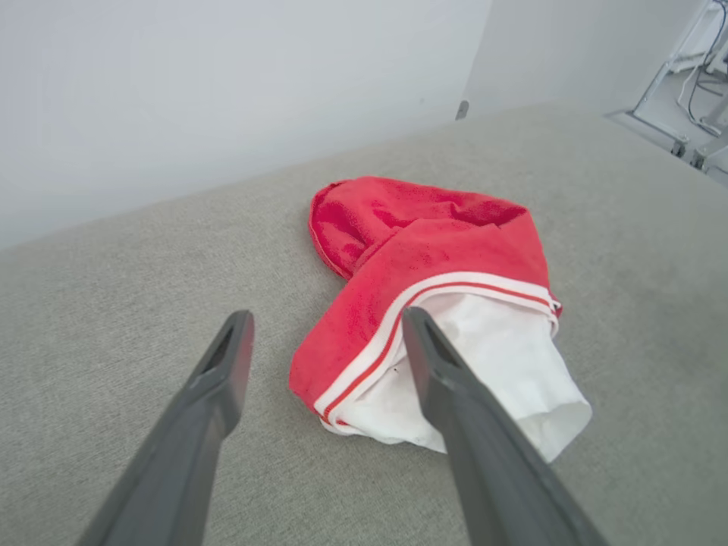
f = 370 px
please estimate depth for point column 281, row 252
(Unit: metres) The depth is 0.318 m.
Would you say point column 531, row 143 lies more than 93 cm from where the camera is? No.
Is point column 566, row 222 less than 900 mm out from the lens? Yes.
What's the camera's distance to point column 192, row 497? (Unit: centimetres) Roughly 5.9 cm.
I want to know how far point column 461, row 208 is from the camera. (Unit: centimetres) It's roughly 30.6 cm from the lens.
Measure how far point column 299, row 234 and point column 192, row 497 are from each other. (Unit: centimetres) The distance is about 28.7 cm.
